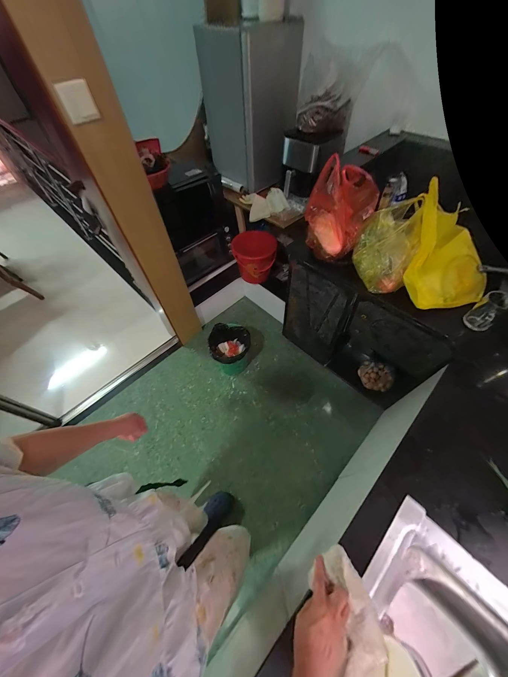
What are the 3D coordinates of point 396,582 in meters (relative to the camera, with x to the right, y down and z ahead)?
(0.292, 0.500, 0.492)

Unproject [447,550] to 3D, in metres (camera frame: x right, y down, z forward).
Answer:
(0.408, 0.446, 0.506)

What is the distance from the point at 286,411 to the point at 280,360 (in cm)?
32.6

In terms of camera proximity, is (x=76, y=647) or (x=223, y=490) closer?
(x=76, y=647)

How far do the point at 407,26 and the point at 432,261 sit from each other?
0.905 meters

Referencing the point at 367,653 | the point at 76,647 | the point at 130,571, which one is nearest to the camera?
the point at 76,647

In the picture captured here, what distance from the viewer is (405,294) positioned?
90.0 cm

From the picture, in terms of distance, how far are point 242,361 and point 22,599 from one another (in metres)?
1.447

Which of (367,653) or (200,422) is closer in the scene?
(367,653)

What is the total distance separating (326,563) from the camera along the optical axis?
0.502m

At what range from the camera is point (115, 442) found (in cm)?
130.6

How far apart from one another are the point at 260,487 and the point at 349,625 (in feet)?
2.758

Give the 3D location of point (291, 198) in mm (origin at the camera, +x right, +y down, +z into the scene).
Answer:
(217, -805, 1380)

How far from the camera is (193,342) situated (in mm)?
1708

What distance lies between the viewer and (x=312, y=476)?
4.041 feet

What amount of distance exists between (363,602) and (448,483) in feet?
1.095

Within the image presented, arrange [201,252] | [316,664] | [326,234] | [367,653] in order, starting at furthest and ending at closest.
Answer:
[201,252] > [326,234] > [367,653] > [316,664]

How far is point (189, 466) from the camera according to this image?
129.0 centimetres

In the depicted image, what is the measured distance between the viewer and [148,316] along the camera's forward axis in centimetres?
215.5

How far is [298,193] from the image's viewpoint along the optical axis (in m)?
1.351

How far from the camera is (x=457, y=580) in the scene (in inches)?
19.24

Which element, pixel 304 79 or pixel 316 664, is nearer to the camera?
pixel 316 664

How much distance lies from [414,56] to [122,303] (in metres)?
2.258
